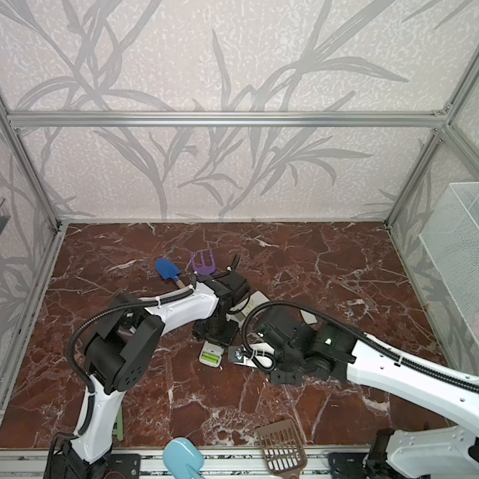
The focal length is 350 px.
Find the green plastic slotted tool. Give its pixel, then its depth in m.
(120, 432), 0.810 m
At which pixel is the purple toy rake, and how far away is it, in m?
(203, 269), 1.118 m
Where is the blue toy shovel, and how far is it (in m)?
(167, 270), 1.111 m
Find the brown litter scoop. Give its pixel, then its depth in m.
(282, 446), 0.793 m
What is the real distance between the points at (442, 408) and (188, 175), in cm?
90.3
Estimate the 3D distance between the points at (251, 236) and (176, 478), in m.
0.74
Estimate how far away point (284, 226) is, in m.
1.25
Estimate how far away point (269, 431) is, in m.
0.81
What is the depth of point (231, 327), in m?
0.87
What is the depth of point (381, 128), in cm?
102.9
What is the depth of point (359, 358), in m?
0.51
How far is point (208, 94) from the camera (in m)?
0.95
